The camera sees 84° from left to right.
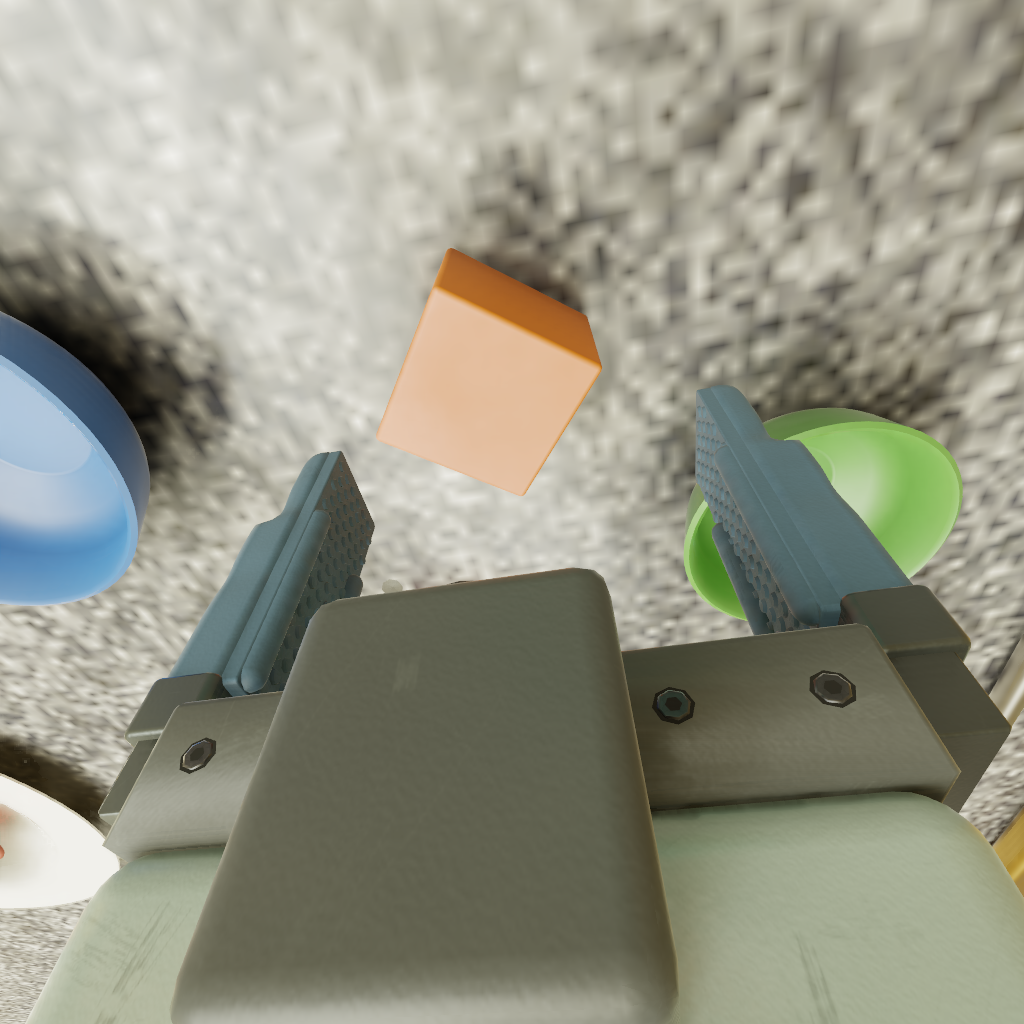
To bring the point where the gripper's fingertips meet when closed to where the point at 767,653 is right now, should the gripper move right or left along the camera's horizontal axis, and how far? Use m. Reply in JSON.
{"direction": "right", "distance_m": 0.029}

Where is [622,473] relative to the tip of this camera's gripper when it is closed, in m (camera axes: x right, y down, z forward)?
(0.050, -0.005, 0.112)

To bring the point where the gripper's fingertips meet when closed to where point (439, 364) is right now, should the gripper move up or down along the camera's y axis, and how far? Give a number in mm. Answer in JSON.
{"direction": "up", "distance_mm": 34}

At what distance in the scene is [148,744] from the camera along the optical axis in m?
0.09

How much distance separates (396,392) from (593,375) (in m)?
0.07

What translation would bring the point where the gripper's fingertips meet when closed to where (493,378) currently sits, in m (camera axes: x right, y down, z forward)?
(-0.009, -0.031, 0.029)

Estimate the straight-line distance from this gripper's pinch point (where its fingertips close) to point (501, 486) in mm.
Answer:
57

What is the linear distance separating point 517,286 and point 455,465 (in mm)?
70

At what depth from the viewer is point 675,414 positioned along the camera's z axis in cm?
25.0

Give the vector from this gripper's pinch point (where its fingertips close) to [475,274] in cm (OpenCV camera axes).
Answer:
(-1.5, -6.9, 3.8)

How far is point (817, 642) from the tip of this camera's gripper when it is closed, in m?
0.10

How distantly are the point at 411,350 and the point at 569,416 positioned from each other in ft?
0.19

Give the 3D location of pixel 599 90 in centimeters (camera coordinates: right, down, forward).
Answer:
(2.8, -13.4, 17.9)

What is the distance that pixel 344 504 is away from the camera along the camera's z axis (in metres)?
0.15

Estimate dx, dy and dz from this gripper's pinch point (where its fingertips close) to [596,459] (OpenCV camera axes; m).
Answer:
(0.037, -0.011, 0.108)

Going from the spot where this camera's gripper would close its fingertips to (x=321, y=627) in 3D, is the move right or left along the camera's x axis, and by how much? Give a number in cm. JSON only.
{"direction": "left", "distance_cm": 2.2}

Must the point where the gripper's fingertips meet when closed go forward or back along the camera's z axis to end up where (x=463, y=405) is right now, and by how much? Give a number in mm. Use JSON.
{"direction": "forward", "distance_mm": 35}

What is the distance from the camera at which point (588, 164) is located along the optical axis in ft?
0.63

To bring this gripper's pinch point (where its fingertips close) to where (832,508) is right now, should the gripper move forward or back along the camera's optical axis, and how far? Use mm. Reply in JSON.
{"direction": "back", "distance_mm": 58}

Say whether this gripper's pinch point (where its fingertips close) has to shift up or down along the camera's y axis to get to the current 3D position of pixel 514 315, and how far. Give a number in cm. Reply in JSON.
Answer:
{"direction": "up", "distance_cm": 5.0}
